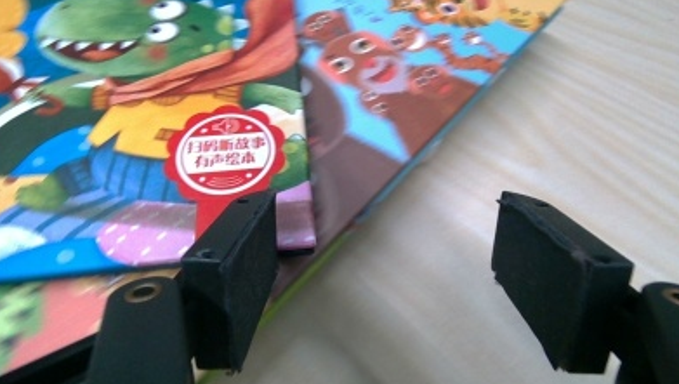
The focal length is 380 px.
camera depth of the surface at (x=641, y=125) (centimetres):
18.0
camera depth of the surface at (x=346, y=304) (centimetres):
13.9
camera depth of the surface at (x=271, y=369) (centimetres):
12.8
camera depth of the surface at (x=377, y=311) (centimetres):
13.7
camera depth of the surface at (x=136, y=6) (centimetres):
15.4
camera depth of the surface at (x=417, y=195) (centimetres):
16.0
